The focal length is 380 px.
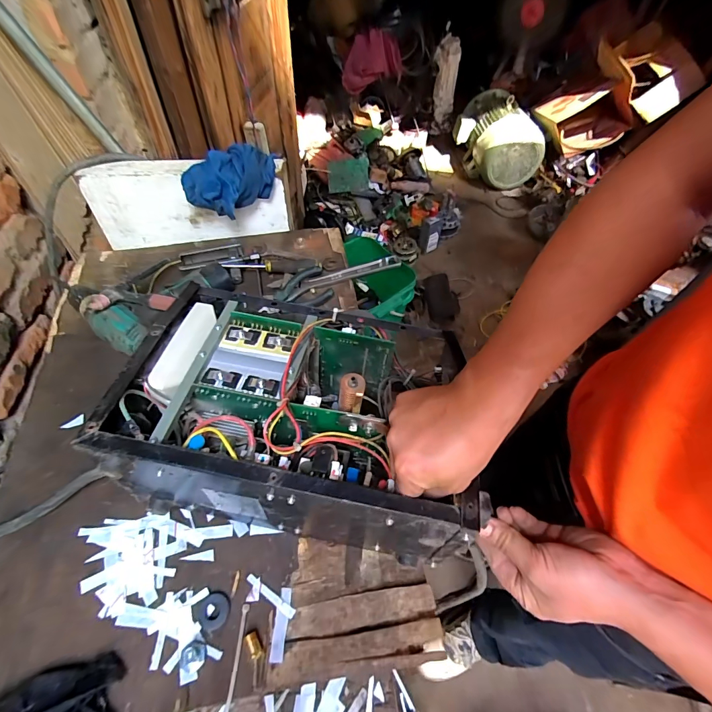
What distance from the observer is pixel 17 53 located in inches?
19.42

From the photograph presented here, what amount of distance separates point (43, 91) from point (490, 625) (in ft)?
3.57

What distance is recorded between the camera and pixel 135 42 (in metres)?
0.64

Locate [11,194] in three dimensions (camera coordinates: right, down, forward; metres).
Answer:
(-0.547, -0.257, 0.600)

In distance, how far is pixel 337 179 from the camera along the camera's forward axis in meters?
1.52

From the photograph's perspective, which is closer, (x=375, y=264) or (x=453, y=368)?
(x=453, y=368)

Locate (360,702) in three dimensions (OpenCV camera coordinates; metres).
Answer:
(0.004, 0.305, 0.332)

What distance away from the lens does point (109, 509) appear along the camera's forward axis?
16.09 inches

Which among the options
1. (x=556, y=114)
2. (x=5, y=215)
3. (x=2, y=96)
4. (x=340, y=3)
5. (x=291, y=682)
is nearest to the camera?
(x=291, y=682)

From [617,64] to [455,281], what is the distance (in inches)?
32.80

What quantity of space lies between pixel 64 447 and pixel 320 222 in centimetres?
117.7

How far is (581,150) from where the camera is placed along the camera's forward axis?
1478mm

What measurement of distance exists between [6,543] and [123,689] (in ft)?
0.62

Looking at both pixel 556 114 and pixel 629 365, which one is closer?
pixel 629 365

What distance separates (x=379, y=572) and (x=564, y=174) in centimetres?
171.2

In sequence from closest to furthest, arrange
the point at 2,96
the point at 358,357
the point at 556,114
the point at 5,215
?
the point at 358,357
the point at 2,96
the point at 5,215
the point at 556,114

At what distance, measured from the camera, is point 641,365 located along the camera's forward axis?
0.26 metres

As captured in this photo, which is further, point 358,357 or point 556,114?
point 556,114

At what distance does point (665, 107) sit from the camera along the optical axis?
48.23 inches

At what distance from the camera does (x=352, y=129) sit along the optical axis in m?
1.47

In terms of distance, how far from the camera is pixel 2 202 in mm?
582

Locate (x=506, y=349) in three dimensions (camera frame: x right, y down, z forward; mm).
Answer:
(117, -5, 292)

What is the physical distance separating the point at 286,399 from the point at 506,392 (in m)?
0.20
